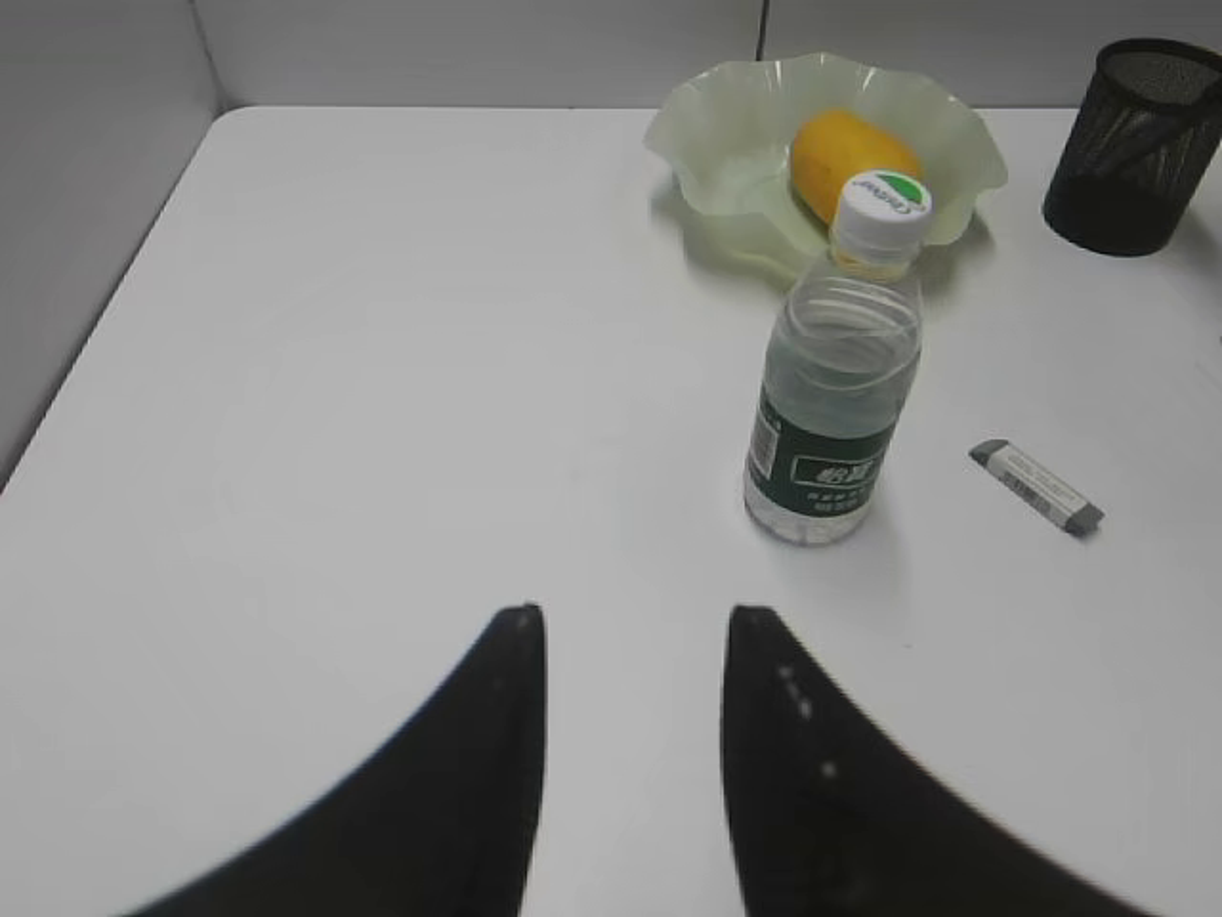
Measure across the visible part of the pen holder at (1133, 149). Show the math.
Real size ≈ 12.6 cm
Edge pixels: (1102, 254), (1180, 42)
Apparent size = √((1180 - 1102)² + (254 - 42)²) = 226 px
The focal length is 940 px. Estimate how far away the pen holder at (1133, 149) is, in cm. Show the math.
Distance = focal length × real size / apparent size = 940 × 12.6 / 226 = 52.4 cm
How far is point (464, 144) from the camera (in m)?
0.649
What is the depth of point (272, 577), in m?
0.403
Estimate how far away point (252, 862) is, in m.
0.066
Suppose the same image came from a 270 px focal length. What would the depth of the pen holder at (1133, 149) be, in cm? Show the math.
Distance = focal length × real size / apparent size = 270 × 12.6 / 226 = 15.1 cm
